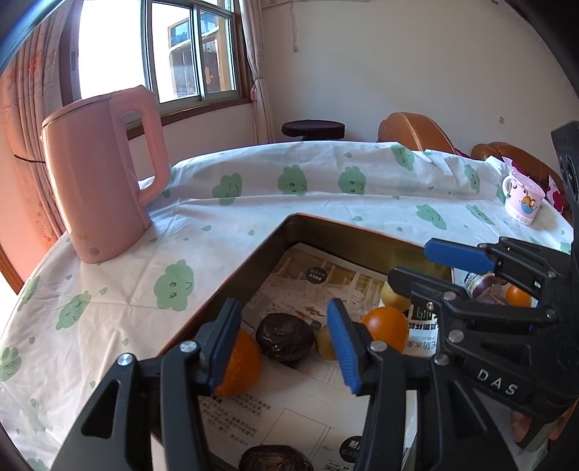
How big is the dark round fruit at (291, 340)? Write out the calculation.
Physical size ≈ 3.7 cm
Edges: (257, 327), (311, 348)
Size in pixels = √((311 - 257)² + (348 - 327)²) = 58 px
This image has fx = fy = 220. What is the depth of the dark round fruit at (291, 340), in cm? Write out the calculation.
Depth = focal length × physical size / size in pixels = 220 × 3.7 / 58 = 14.0 cm
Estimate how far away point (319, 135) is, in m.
1.771
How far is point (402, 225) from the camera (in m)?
0.252
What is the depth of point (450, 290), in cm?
8.8
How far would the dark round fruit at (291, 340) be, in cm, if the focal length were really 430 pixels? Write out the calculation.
Depth = focal length × physical size / size in pixels = 430 × 3.7 / 58 = 27.4 cm
